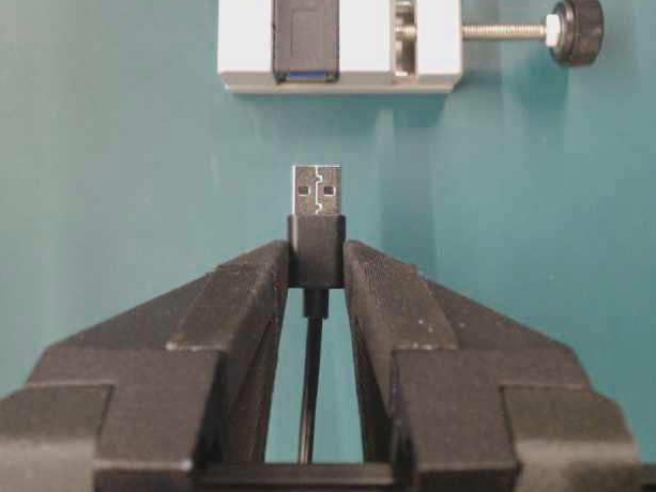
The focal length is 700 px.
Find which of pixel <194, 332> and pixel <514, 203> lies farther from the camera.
pixel <514, 203>

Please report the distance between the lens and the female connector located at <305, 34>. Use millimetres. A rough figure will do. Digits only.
170

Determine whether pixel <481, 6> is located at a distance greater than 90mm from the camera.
yes

